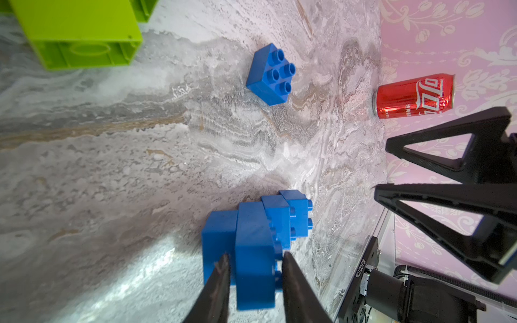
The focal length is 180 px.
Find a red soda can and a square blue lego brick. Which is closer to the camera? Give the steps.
Red soda can: pixel (422, 95), depth ≈ 31.7 cm
Square blue lego brick: pixel (271, 72), depth ≈ 13.5 cm
Comparison: 13.5 < 31.7
Closer: square blue lego brick
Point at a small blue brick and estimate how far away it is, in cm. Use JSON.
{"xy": [277, 207], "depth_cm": 13.5}
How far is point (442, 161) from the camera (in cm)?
17.9
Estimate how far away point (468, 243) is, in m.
0.13
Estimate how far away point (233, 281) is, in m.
0.10
